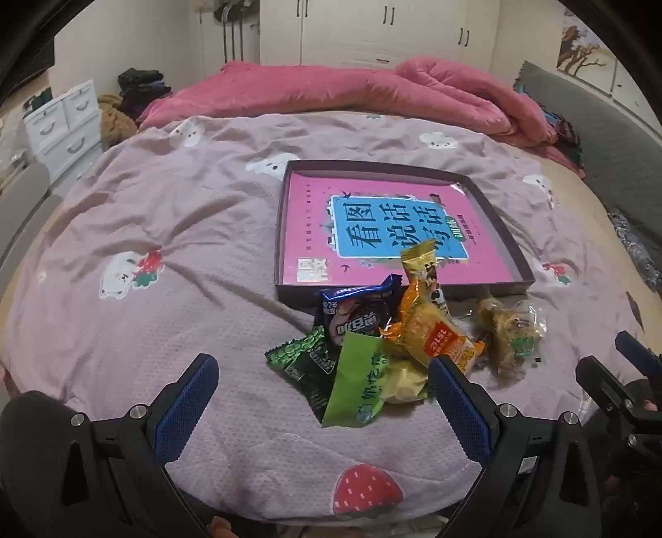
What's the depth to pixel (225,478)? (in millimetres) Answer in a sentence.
Pixel (225,478) has a depth from the camera of 144 mm.
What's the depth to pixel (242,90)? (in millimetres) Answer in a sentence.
Pixel (242,90) has a depth from the camera of 555 mm.
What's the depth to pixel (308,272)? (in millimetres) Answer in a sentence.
Pixel (308,272) has a depth from the camera of 257 mm.
